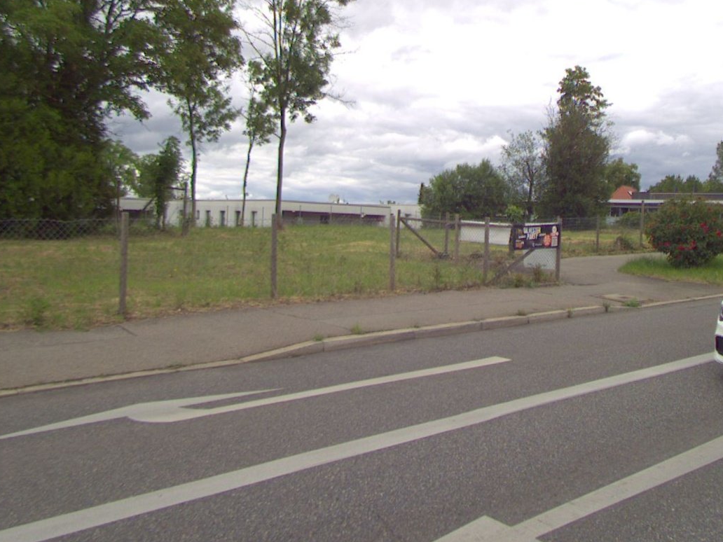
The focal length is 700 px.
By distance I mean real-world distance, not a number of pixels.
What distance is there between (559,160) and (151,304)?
5241 cm

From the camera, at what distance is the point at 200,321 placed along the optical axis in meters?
9.02

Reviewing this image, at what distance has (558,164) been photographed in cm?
5739

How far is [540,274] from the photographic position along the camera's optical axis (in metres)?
14.1

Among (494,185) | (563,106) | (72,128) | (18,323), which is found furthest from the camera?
(563,106)

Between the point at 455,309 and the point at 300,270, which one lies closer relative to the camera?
the point at 455,309

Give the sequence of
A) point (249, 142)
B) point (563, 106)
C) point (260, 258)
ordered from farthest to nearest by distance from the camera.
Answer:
point (563, 106) → point (249, 142) → point (260, 258)

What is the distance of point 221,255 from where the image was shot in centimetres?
1820

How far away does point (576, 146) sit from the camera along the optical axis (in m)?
56.8

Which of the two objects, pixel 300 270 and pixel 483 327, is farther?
pixel 300 270

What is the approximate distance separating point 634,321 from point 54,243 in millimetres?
17573

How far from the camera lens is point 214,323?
9020 millimetres

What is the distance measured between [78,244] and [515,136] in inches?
1745

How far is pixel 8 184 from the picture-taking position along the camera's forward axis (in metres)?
22.0

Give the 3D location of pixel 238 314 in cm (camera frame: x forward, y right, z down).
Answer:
(960, -163, 55)

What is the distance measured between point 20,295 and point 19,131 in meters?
14.2

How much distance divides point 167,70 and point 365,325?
17.8 meters

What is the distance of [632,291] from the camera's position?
13242mm

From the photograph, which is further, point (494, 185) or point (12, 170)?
point (494, 185)

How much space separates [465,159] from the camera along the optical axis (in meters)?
55.2

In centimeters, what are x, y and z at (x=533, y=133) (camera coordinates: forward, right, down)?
(5849, 1492, -1140)

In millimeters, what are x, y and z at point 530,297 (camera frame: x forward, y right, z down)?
(11712, 2897, 448)

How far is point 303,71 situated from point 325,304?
2275 cm
